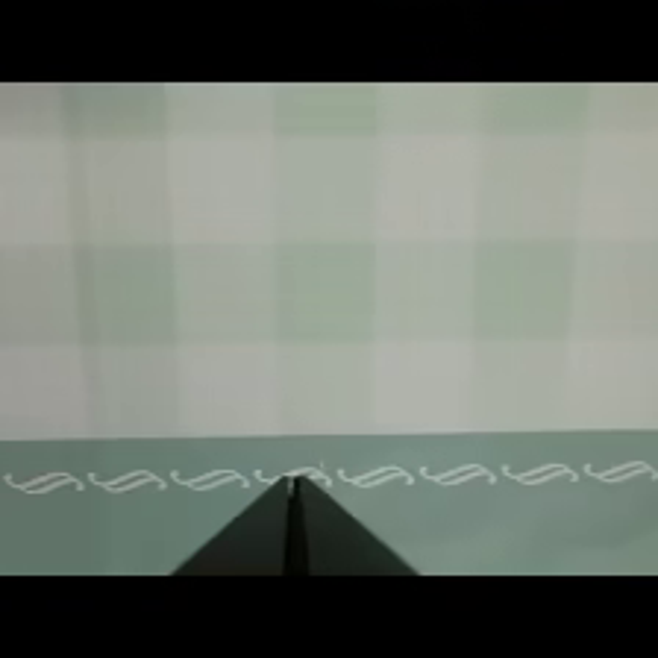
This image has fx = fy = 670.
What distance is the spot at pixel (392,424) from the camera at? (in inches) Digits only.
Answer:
11.9
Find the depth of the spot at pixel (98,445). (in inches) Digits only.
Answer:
11.8
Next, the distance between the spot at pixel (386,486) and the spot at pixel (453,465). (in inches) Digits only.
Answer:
1.3
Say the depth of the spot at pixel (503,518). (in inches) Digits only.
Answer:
12.3
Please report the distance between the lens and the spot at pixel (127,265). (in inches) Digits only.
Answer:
11.1
